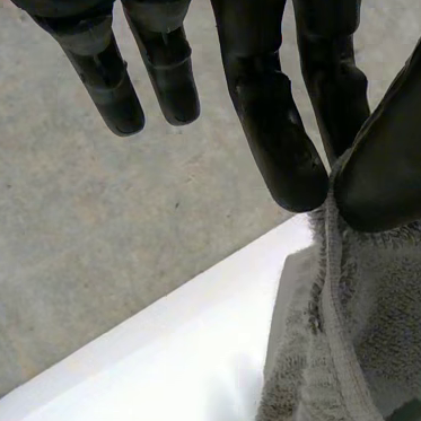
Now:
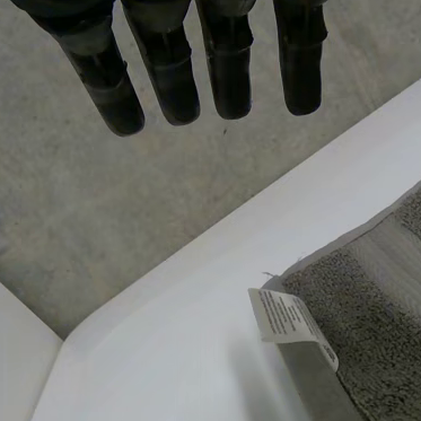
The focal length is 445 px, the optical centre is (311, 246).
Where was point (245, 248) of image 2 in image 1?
[182, 333]
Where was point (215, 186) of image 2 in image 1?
[162, 260]
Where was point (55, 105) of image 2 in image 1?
out of view
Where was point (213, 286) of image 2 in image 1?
[141, 376]
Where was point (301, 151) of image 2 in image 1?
[256, 229]
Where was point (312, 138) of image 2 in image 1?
[267, 216]
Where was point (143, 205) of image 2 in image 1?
[83, 276]
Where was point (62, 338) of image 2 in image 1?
out of view
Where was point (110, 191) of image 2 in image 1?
[47, 260]
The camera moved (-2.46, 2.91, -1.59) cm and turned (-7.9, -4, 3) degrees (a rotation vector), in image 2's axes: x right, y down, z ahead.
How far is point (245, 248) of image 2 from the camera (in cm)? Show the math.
Match in image 1: (182, 333)
Lens distortion: small
Corrected for the turn = (182, 333) rotated by (7.9, 4, -3) degrees = (220, 275)
Disparity in y = 275 - 248 = 27 px
Pixels from centre = 275 - 246 = 29 px
Depth = (focal length * move down - pixels from centre * move ahead) / disparity = (445 * 2.91 - 29 * (-1.59)) / 27 = (1294.95 - (-46.11)) / 27 = 1341.06 / 27 = 49.7 cm
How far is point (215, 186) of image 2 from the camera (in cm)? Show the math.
Match in image 1: (162, 260)
Lens distortion: small
Corrected for the turn = (162, 260) rotated by (7.9, 4, -3) degrees = (195, 206)
Disparity in x = 195 - 215 = -20 px
Pixels from centre = 195 - 311 = -116 px
Depth = (focal length * move right - pixels from centre * move ahead) / disparity = (445 * (-2.46) - (-116) * (-1.59)) / (-20) = (-1094.7 - 184.44) / (-20) = -1279.14 / (-20) = 64.0 cm
